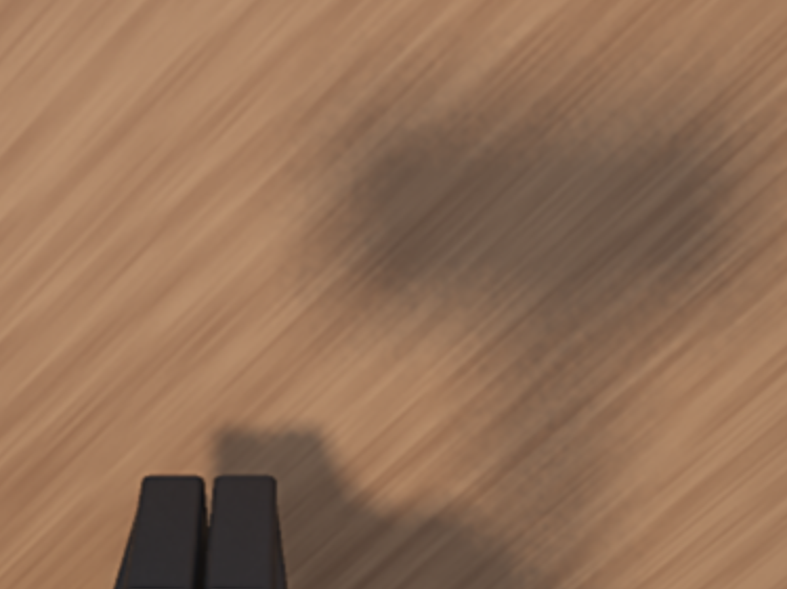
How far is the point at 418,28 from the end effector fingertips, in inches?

about 3 in

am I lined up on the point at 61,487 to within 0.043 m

yes

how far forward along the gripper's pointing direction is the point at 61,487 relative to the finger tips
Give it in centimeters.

about 2 cm

